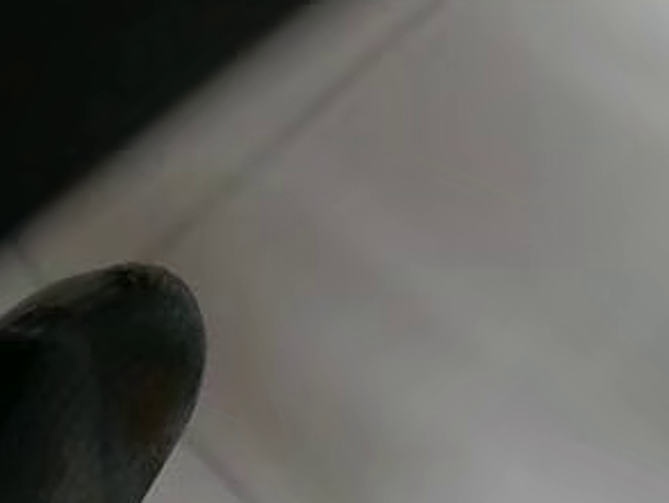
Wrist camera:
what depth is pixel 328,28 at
835 millimeters
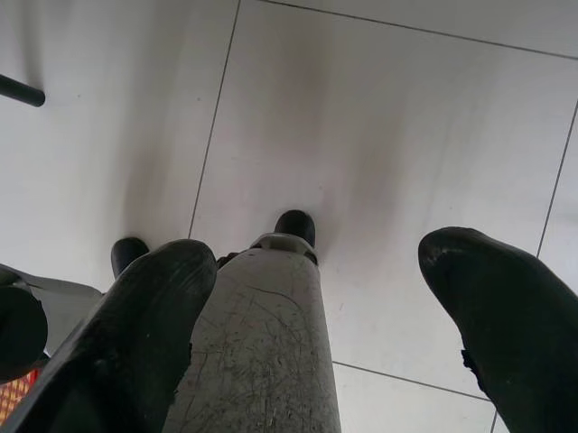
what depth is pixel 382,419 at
585 millimeters
